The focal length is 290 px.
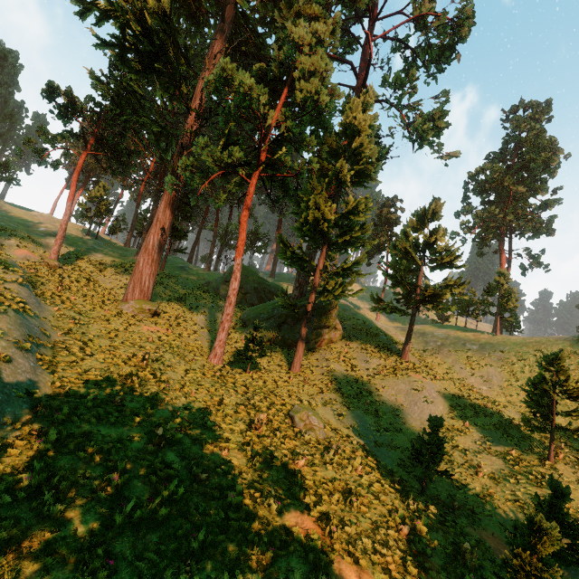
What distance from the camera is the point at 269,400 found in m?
16.2

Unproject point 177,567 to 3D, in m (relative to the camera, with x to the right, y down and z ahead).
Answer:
(-2.55, 6.35, 6.61)

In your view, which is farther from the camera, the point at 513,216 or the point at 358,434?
the point at 513,216

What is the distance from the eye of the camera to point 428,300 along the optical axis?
86.4ft

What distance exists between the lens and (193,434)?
11.2m

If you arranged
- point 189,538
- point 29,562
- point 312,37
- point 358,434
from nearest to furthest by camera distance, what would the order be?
point 29,562 < point 189,538 < point 358,434 < point 312,37

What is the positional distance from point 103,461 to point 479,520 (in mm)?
15537

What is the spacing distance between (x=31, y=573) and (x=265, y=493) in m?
5.62

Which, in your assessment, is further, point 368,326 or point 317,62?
point 368,326

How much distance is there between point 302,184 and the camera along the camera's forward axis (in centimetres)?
2469

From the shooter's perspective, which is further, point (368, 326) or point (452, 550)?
point (368, 326)

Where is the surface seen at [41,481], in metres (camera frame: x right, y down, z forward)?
(-6.09, 4.72, 7.10)

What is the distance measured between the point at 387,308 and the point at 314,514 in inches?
831

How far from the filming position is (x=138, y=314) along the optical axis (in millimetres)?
22266

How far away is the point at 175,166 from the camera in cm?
2408

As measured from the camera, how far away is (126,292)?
23.3 metres

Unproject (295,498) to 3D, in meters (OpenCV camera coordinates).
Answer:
(0.20, 6.97, 9.67)

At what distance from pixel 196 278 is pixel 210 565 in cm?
3613

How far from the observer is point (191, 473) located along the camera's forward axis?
9289 millimetres

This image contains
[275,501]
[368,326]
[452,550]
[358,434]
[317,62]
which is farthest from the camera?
[368,326]

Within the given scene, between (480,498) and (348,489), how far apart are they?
310 inches

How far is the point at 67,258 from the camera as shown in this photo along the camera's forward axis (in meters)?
30.2

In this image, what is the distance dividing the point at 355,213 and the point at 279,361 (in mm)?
13174
